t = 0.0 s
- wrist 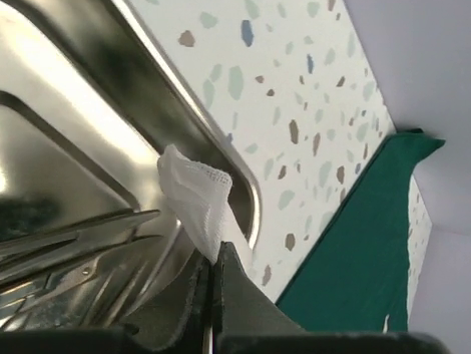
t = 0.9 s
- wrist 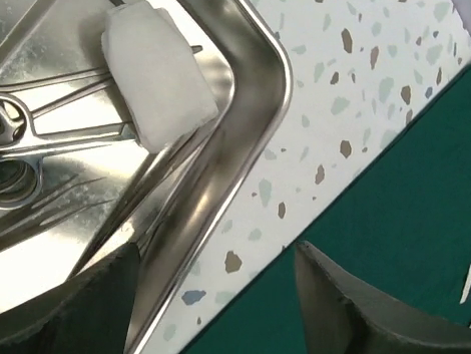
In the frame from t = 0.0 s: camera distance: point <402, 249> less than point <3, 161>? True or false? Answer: False.
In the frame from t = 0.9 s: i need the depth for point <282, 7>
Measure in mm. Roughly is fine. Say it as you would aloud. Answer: Two hundred seventy-five millimetres.
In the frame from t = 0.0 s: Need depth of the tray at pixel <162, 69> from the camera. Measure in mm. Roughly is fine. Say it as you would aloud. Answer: One hundred thirty-six millimetres.
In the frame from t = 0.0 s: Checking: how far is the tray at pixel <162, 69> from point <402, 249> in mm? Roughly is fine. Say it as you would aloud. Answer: Six hundred eleven millimetres.
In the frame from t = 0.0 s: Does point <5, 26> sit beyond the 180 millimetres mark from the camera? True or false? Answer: False.
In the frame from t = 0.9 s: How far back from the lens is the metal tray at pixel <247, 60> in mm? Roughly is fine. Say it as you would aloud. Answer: Two hundred forty millimetres.
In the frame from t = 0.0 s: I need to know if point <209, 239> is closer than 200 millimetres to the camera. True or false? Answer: True.
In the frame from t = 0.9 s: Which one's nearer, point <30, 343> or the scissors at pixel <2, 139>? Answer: Point <30, 343>.
